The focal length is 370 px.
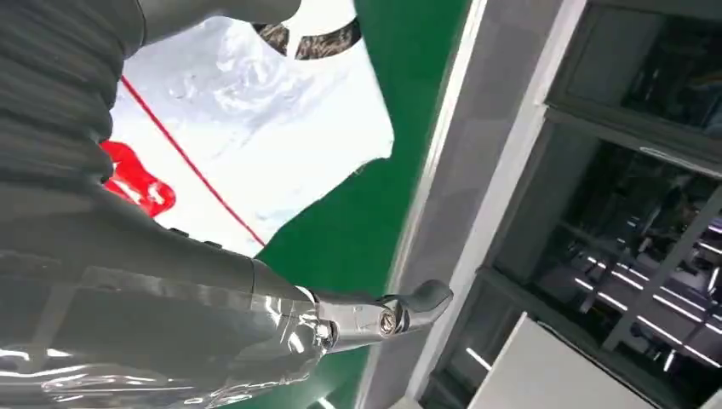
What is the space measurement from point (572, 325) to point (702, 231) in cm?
98.1

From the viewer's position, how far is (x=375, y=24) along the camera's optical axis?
45.2cm

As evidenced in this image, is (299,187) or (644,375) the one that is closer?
(299,187)

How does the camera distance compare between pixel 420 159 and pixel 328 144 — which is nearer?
pixel 328 144

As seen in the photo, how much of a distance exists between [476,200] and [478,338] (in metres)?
1.38

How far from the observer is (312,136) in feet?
1.32

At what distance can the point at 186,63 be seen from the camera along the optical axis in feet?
0.94

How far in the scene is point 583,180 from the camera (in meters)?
2.55

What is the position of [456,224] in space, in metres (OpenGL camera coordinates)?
(0.658, -0.121, -2.557)

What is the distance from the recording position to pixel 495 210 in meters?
2.74

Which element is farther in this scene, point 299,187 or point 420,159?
point 420,159

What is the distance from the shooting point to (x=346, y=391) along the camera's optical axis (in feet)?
3.13

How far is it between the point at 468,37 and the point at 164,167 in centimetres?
50.4

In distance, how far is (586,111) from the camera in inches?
91.09

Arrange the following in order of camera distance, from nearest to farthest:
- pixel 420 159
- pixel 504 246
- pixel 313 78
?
pixel 313 78, pixel 420 159, pixel 504 246

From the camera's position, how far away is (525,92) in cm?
229.4

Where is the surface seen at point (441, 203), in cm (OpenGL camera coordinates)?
(48.9, 2.4, -227.0)

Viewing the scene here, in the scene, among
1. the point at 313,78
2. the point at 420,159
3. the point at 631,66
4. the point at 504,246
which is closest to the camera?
the point at 313,78

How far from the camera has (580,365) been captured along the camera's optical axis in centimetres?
244.0

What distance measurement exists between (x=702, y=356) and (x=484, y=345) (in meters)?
1.43

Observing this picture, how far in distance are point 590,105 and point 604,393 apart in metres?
1.84

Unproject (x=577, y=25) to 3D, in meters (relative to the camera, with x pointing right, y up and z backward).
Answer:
(1.338, 1.129, -2.260)

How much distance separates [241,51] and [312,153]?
5.47 inches
